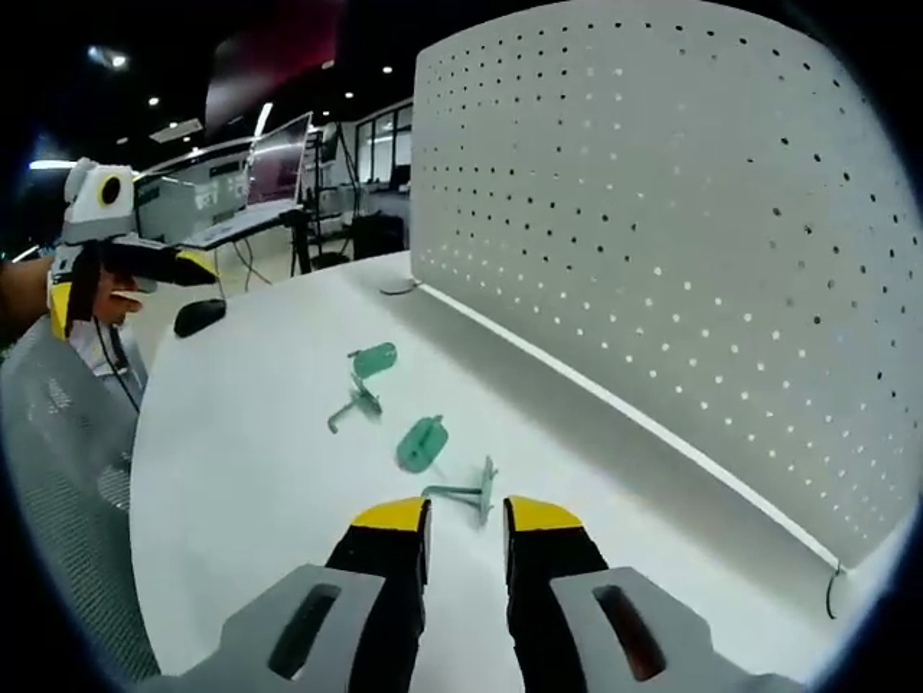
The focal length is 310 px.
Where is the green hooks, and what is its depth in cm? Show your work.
Pixel: (420, 442)
Opposite edges: (408, 430), (437, 456)
Span in pixels = √((437 − 408)² + (456 − 430)²) = 39 px
Physical span ≈ 2.7 cm
Distance = focal length × physical span ÷ span in pixels = 310 × 2.7 ÷ 39 = 21.5 cm
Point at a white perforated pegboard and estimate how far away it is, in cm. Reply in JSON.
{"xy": [678, 231], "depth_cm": 15.9}
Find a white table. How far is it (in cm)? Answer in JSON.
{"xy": [231, 477], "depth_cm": 15.9}
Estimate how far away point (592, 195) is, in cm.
20.0
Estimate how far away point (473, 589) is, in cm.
12.6
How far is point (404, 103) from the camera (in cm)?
378.6
